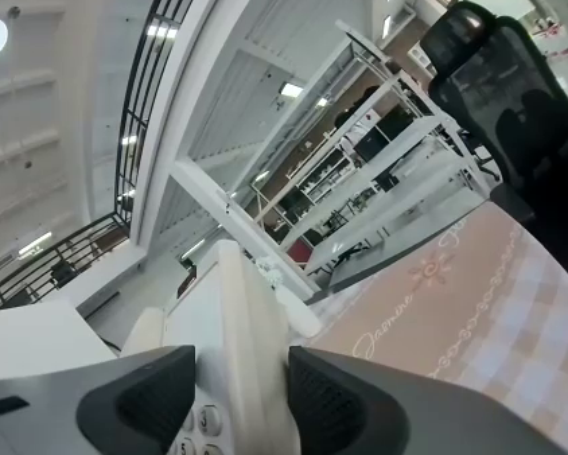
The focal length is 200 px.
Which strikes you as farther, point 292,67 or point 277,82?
point 277,82

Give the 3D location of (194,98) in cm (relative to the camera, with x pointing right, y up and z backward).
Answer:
(-81.7, 128.9, -170.5)

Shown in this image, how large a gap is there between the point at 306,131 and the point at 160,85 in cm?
504.8

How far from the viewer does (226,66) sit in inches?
64.38

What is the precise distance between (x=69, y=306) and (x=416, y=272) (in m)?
2.86

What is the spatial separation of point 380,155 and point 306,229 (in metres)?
1.04

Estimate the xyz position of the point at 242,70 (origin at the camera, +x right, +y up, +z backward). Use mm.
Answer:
(-439, 2035, -2264)

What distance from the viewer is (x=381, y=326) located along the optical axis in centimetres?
38.7

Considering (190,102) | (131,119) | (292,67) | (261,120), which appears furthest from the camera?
(261,120)

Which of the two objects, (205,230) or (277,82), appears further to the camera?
(205,230)

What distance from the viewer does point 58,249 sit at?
99.36 inches

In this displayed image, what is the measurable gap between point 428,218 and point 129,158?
4.54 m

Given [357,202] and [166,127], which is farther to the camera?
[357,202]

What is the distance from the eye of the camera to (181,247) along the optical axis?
5321 mm

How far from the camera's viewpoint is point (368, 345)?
1.213 ft

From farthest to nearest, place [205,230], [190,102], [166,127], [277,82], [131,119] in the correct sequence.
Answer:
1. [205,230]
2. [277,82]
3. [131,119]
4. [166,127]
5. [190,102]

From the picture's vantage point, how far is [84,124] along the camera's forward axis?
2640 mm

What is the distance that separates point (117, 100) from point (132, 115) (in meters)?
3.25

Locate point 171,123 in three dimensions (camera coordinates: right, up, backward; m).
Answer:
(-1.188, 1.196, -1.915)

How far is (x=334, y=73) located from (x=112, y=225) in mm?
4907

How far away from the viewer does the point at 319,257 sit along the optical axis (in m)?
2.38

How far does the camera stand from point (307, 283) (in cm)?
239.9

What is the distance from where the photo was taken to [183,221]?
15.948 ft
